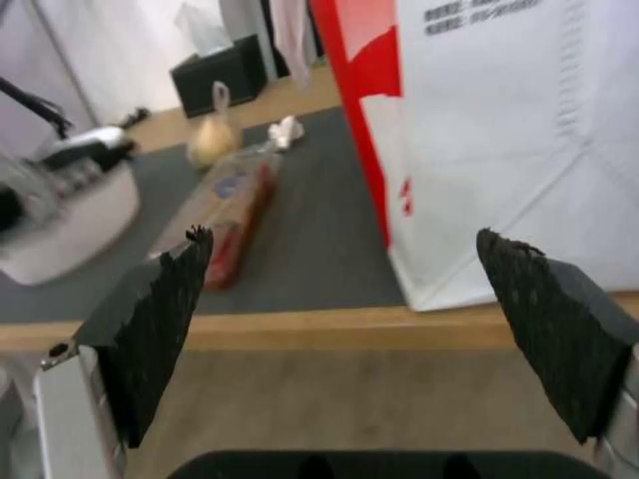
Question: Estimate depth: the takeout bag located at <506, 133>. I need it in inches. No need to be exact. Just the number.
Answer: 7

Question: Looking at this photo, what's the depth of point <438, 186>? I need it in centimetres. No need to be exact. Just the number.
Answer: 21

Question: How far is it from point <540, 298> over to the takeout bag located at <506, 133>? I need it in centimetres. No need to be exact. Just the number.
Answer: 12

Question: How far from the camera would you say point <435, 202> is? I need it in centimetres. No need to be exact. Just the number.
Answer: 22

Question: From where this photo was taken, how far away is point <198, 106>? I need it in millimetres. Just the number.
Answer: 816

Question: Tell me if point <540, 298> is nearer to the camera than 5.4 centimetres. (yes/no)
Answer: No

